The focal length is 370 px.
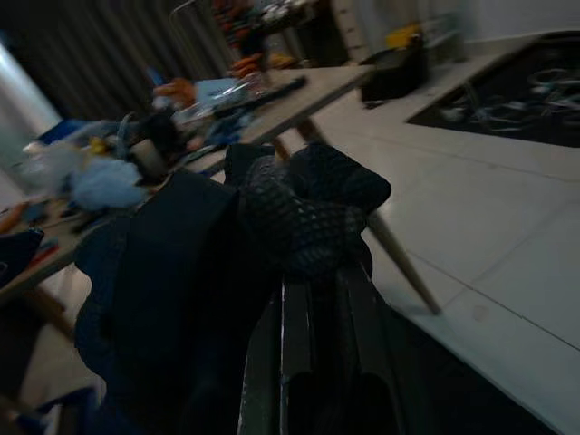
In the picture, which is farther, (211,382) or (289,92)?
(289,92)

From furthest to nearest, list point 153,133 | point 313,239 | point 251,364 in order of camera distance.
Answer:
point 153,133, point 313,239, point 251,364

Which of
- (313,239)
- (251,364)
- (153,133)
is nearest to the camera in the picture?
(251,364)

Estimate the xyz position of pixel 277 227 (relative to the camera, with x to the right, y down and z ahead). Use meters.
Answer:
(-0.003, 0.004, 0.093)

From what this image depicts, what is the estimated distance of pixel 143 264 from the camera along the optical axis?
91mm

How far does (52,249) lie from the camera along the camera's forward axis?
66.7 cm

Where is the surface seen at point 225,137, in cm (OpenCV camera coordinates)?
(-13.9, -15.6, 77.2)

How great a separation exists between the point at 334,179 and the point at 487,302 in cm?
106.5

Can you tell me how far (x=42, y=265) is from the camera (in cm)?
62.6

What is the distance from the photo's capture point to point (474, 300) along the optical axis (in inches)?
40.57

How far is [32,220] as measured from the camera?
92.0cm

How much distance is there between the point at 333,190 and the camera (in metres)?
0.111

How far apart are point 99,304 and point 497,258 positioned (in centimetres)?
121.1

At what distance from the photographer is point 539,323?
889 mm

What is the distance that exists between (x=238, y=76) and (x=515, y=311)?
3.098ft

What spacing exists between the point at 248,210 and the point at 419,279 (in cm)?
96.9

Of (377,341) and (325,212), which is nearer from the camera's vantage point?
(377,341)

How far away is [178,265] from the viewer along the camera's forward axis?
0.286ft

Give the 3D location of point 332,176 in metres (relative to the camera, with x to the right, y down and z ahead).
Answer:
(0.012, -0.011, 0.112)

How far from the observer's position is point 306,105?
0.721 m

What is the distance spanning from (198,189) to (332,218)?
0.122ft

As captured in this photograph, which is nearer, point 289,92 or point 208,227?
point 208,227

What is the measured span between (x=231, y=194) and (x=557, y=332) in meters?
1.034
